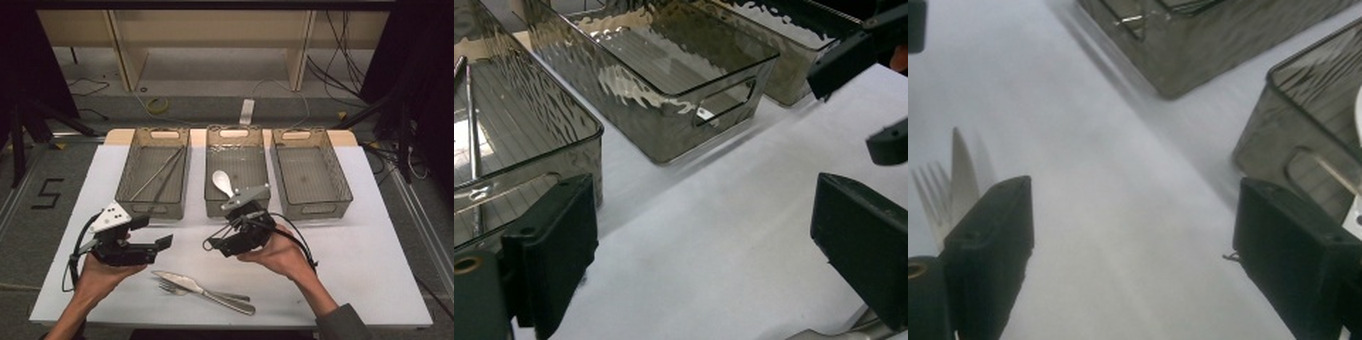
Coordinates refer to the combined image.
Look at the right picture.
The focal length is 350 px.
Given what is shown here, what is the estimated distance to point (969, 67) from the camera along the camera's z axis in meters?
0.277

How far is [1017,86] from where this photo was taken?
0.268m

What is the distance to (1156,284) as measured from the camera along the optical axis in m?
0.200

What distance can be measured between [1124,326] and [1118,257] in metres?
0.038

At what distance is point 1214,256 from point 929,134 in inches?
8.55

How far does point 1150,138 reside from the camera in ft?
0.812

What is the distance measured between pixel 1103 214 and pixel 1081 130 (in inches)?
2.66

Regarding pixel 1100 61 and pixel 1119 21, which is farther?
pixel 1100 61

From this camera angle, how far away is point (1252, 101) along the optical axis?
26.5 cm

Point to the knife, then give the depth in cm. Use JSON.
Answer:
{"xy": [963, 174], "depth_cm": 21.2}

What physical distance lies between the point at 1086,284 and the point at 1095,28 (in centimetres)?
21.5

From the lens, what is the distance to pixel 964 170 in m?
0.214

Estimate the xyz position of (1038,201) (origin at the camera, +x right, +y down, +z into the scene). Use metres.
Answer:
(-0.064, 0.021, 0.223)

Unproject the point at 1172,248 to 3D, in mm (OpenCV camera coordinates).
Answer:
(22, 47, 211)

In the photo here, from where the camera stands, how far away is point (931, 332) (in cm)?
4.7

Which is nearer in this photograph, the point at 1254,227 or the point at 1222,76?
the point at 1254,227

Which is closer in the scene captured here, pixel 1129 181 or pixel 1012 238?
pixel 1012 238

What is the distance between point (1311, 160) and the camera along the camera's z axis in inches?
7.03
